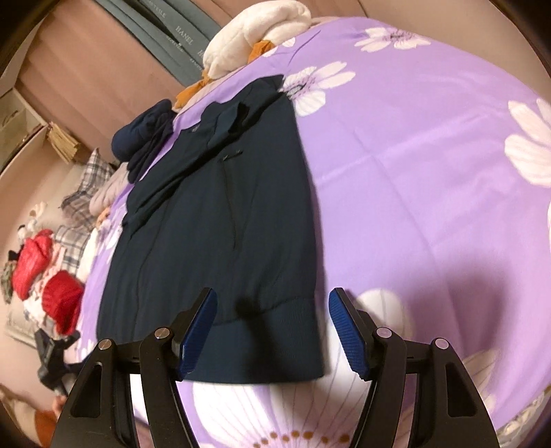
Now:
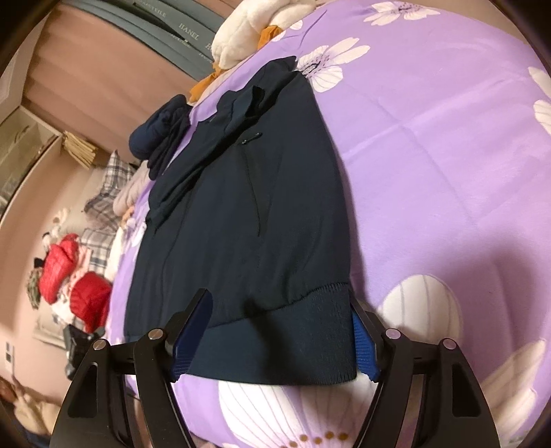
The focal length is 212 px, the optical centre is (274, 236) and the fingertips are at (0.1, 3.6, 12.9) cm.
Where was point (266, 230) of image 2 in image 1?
[241, 245]
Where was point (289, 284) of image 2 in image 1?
[260, 296]
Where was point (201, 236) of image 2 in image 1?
[178, 246]
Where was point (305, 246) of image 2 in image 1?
[276, 263]
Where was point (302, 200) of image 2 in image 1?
[275, 221]
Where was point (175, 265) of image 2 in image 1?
[151, 272]
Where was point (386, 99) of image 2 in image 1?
[363, 128]
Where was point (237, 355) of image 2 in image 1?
[211, 359]
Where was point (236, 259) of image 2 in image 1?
[212, 271]
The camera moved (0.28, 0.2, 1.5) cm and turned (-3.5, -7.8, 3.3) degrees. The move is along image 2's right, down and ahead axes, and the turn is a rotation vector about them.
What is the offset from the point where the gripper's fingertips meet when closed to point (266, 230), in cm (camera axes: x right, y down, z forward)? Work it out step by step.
Match in image 1: (241, 245)
Lens distortion: small
Without the rotation = (241, 245) rotated by (3.5, 7.8, -3.3) degrees = (270, 233)
Parallax in x = 270 − 266 = 4 px, too small to triangulate
Depth by eye ≈ 15.6 cm
Right of the camera = (x − centre x) × depth ÷ focal length = (266 − 274) × 15.6 ÷ 212 = -0.6 cm
Down from the camera = (y − centre y) × depth ÷ focal length = (230 − 236) × 15.6 ÷ 212 = -0.4 cm
From the fingertips = (right, down, depth) − fingertips = (-0.6, -0.4, 15.6) − (0.1, 3.6, 12.9) = (-0.7, -4.0, 2.7) cm
Between the fingers? no
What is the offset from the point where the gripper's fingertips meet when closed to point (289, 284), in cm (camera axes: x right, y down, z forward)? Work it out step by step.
Match in image 1: (260, 296)
Lens distortion: small
Without the rotation = (260, 296) rotated by (3.5, 7.8, -3.3) degrees = (292, 282)
Parallax in x = 292 − 289 = 3 px, too small to triangulate
Depth by eye ≈ 12.2 cm
Right of the camera = (x − centre x) × depth ÷ focal length = (289 − 274) × 12.2 ÷ 212 = 0.9 cm
Down from the camera = (y − centre y) × depth ÷ focal length = (284 − 236) × 12.2 ÷ 212 = 2.8 cm
From the fingertips = (right, down, depth) − fingertips = (0.9, 2.8, 12.2) − (0.1, 3.6, 12.9) = (0.8, -0.8, -0.7) cm
Between the fingers? maybe
